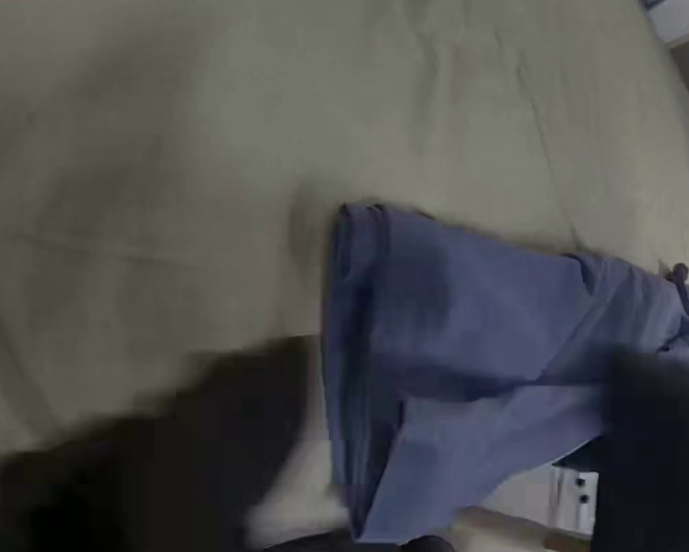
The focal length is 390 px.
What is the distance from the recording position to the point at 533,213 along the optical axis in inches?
9.55

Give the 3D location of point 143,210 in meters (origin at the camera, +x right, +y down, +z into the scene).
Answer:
(-0.073, -0.018, 0.128)

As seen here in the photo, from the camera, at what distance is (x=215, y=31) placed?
5.42 inches

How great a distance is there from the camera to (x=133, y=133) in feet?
0.409

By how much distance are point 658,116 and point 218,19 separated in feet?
2.552

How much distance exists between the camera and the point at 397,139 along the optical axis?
18.5 centimetres

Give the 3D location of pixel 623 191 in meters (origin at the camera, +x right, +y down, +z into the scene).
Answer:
(0.311, -0.084, 0.348)

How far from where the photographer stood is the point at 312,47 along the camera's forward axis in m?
0.161

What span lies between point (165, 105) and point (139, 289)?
0.217 ft

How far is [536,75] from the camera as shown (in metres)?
0.265

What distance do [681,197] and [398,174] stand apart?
2.338 ft

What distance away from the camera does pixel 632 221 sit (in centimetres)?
35.5

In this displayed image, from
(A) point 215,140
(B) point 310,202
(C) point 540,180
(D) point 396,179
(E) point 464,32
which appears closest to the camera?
(A) point 215,140

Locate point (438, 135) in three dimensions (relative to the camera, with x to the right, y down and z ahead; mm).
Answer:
(51, -78, 199)

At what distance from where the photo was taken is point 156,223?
131mm

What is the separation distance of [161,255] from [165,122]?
0.157 feet

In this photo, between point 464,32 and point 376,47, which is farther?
point 464,32

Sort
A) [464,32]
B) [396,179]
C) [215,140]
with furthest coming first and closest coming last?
[464,32]
[396,179]
[215,140]

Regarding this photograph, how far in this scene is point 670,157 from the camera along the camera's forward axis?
1.722 feet

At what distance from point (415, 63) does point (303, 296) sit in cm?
14.2

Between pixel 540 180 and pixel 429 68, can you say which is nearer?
pixel 429 68

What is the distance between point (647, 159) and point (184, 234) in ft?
1.948

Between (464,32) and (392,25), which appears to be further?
(464,32)
